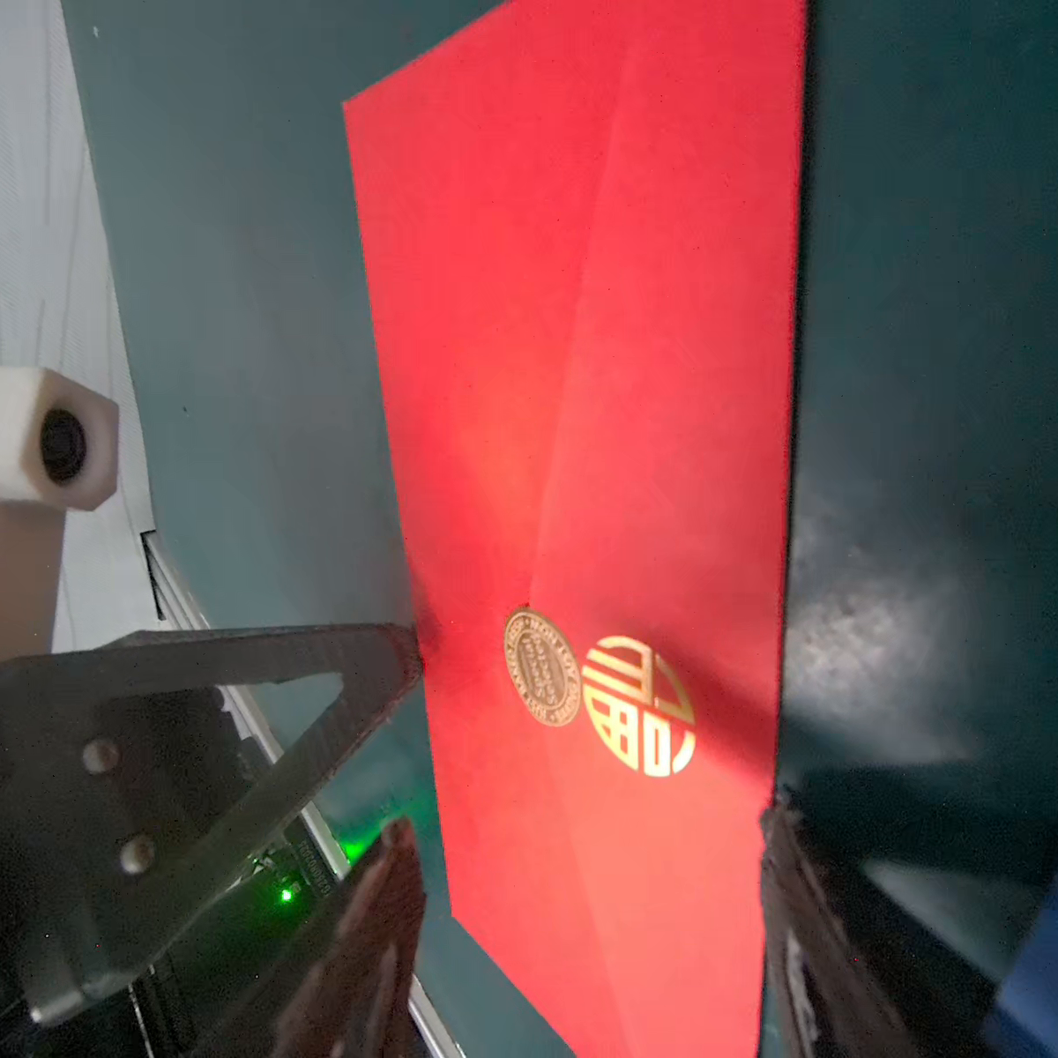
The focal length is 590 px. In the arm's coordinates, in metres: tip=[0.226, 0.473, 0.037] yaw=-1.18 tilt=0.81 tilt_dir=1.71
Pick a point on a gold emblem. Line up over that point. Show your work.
Gold emblem: at (636, 718)
Where the gripper would land: (659, 791)
Gap right in the picture ≈ -0.006 m
Gap up in the picture ≈ 0.012 m
Picture right, in the arm's axes = (cos(yaw), sin(yaw)) = (cos(-1.18), sin(-1.18)) = (0.381, -0.925)
Picture up, in the arm's axes = (-sin(yaw), cos(yaw)) = (0.925, 0.381)
Move = gap right · picture right + gap up · picture up = -0.006 · (0.381, -0.925) + 0.012 · (0.925, 0.381) = (0.009, 0.010) m
Goal = tip + move = (0.226, 0.473) + (0.009, 0.010) = (0.235, 0.483) m
Length of the move = √(0.009² + 0.010²) = 0.013 m
Lined up before moving (within 0.02 m)? 0.013 < 0.02, so yes
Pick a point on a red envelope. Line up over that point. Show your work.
Red envelope: at (577, 152)
Where the gripper would land: (659, 791)
Gap right in the picture ≈ -0.018 m
Gap up in the picture ≈ 0.100 m
Picture right, in the arm's axes = (cos(yaw), sin(yaw)) = (cos(-1.18), sin(-1.18)) = (0.381, -0.925)
Picture up, in the arm's axes = (-sin(yaw), cos(yaw)) = (0.925, 0.381)
Move = gap right · picture right + gap up · picture up = -0.018 · (0.381, -0.925) + 0.100 · (0.925, 0.381) = (0.086, 0.055) m
Goal = tip + move = (0.226, 0.473) + (0.086, 0.055) = (0.312, 0.528) m
Length of the move = √(0.086² + 0.055²) = 0.102 m
Lined up before moving (within 0.02 m)? 0.102 ≥ 0.02, so no
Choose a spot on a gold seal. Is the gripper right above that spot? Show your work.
Gold seal: at (541, 663)
Where the gripper would land: (659, 791)
Gap right in the picture ≈ -0.032 m
Gap up in the picture ≈ 0.012 m
Picture right, in the arm's axes = (cos(yaw), sin(yaw)) = (cos(-1.18), sin(-1.18)) = (0.381, -0.925)
Picture up, in the arm's axes = (-sin(yaw), cos(yaw)) = (0.925, 0.381)
Move = gap right · picture right + gap up · picture up = -0.032 · (0.381, -0.925) + 0.012 · (0.925, 0.381) = (-0.001, 0.034) m
Goal = tip + move = (0.226, 0.473) + (-0.001, 0.034) = (0.225, 0.507) m
Length of the move = √((-0.001)² + 0.034²) = 0.034 m
Lined up (within 0.02 m)? 0.034 ≥ 0.02, so no
